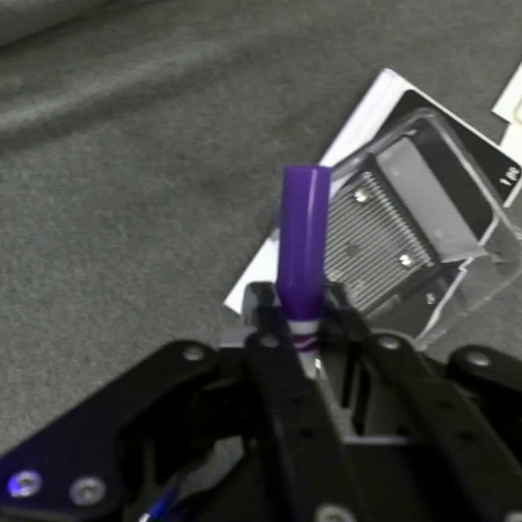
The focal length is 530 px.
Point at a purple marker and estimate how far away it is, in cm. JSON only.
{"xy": [308, 178], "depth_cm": 15.3}
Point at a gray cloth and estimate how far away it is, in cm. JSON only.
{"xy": [8, 212], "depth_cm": 34.8}
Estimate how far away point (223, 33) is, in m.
0.370
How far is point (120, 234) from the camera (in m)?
0.353
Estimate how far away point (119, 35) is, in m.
0.363
